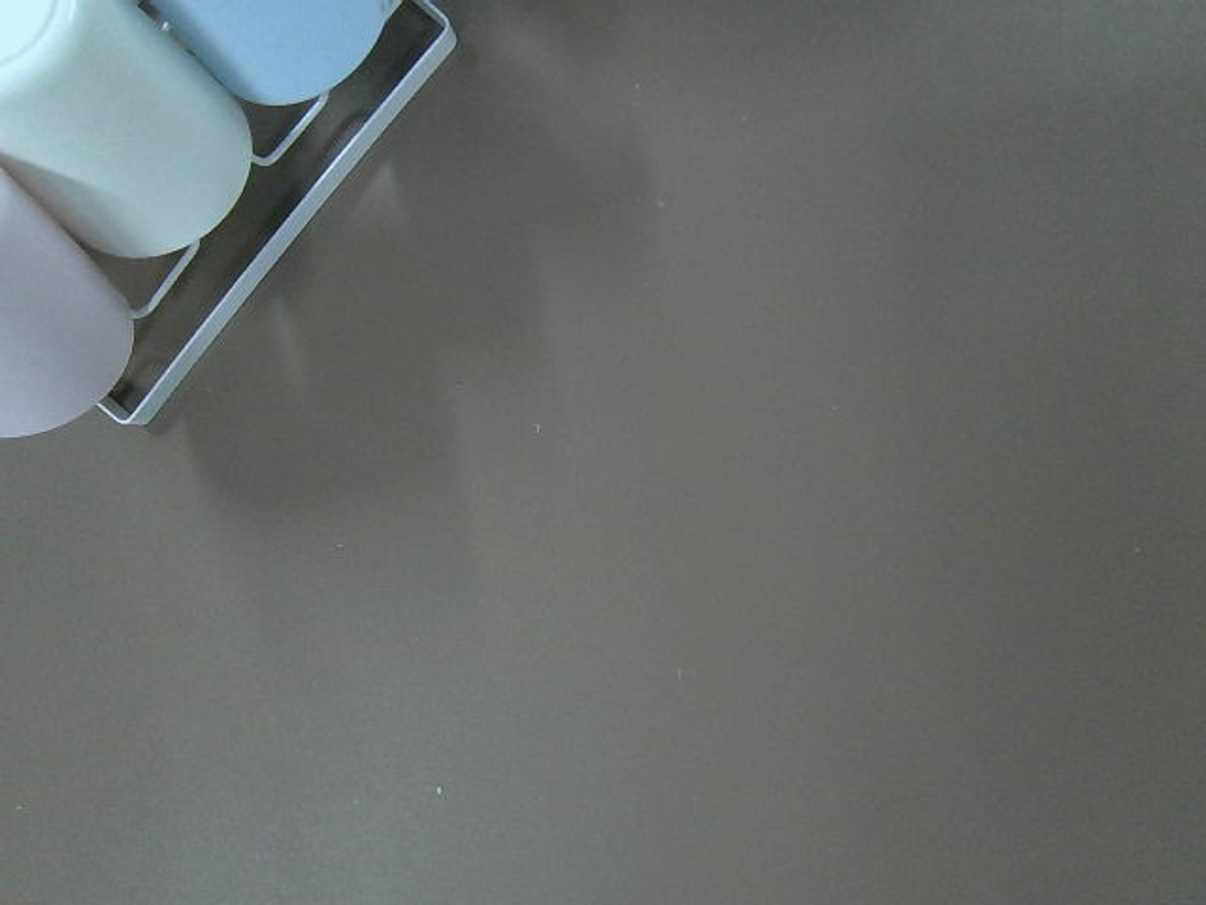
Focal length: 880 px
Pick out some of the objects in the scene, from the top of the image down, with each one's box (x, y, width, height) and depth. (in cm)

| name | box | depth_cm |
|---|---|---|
| gray metal cup rack | [94, 0, 362, 424] | 39.6 |
| light pink cup | [0, 170, 132, 267] | 29.3 |

